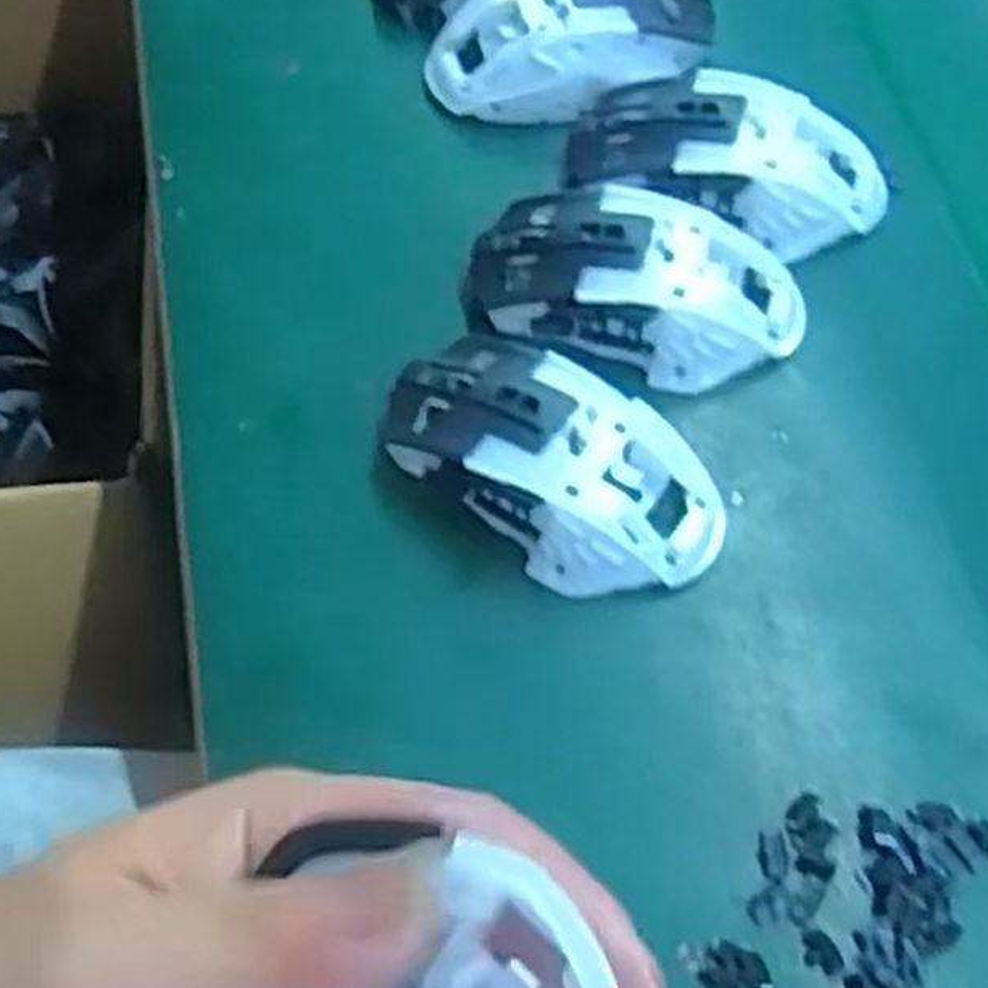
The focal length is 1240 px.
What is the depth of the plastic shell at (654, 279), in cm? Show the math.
Endpoints: (480, 233), (802, 344)
Actual size: about 12.0 cm
Size in the image = sqrt((802 - 480)^2 + (344 - 233)^2) = 341 px
Distance = focal length * actual size / size in the image = 1240 * 12.0 / 341 = 43.6 cm
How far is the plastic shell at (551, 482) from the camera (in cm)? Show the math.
Endpoints: (420, 357), (697, 581)
Actual size: about 11.8 cm
Size in the image = sqrt((697 - 420)^2 + (581 - 357)^2) = 356 px
Distance = focal length * actual size / size in the image = 1240 * 11.8 / 356 = 41.1 cm
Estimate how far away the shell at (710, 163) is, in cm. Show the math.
Endpoints: (589, 108), (887, 215)
Actual size: about 11.8 cm
Size in the image = sqrt((887 - 589)^2 + (215 - 108)^2) = 317 px
Distance = focal length * actual size / size in the image = 1240 * 11.8 / 317 = 46.2 cm
